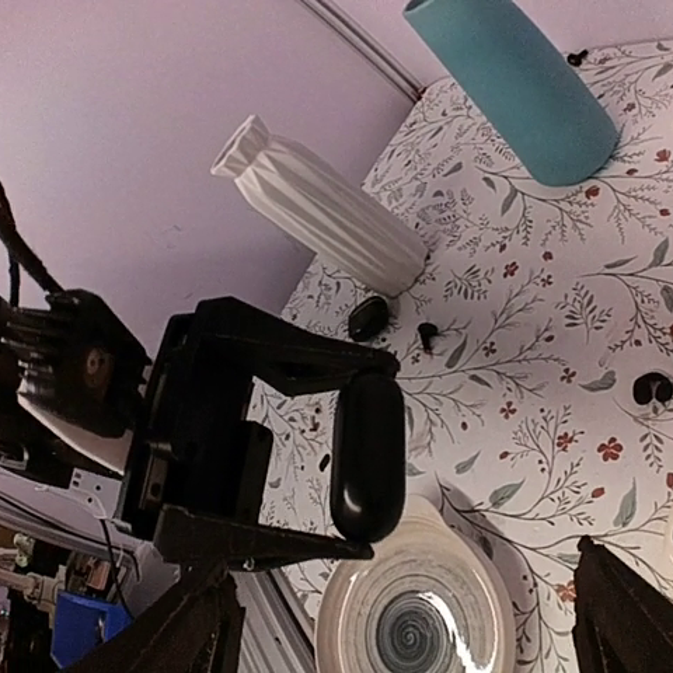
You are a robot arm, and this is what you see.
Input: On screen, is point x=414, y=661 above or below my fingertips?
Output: Point x=414, y=661 appears below the fingertips in the frame.
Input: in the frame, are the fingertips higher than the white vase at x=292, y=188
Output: No.
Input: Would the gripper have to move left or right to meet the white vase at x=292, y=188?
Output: Left!
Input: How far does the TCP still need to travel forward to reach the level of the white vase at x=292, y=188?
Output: The white vase at x=292, y=188: 37.4 centimetres.
